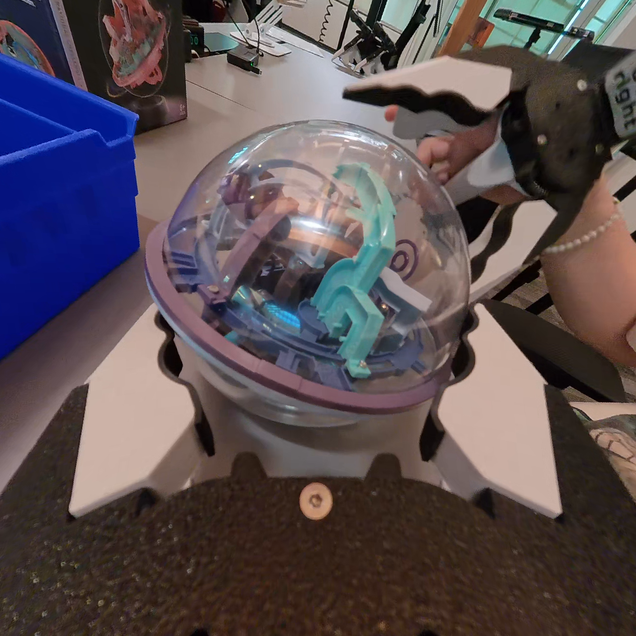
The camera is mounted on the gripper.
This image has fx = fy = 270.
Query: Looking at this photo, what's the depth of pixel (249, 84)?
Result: 615 millimetres
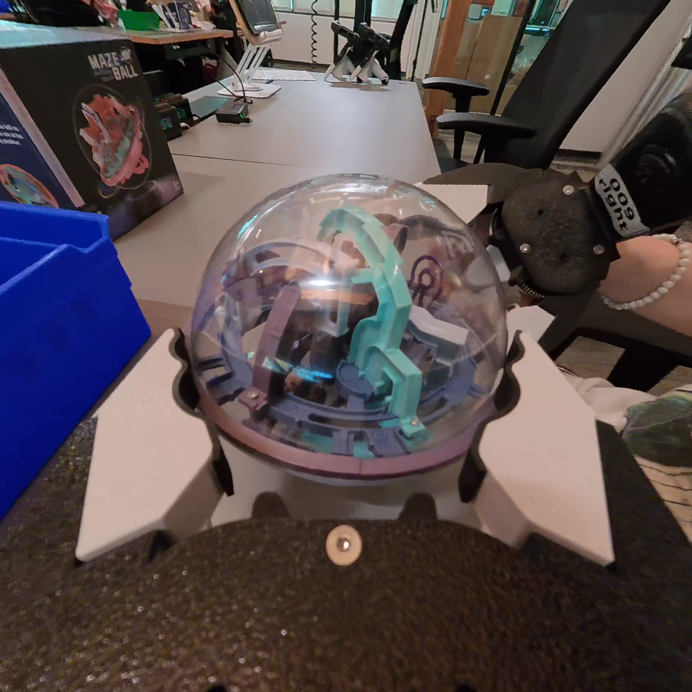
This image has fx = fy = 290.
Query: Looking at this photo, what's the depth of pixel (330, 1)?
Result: 4602 millimetres
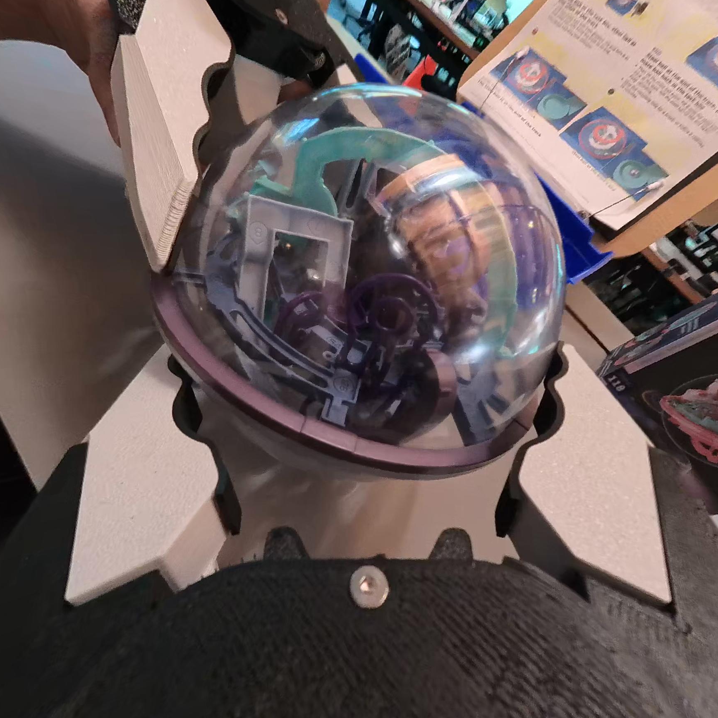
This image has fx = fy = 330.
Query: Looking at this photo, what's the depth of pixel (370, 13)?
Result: 4144 millimetres
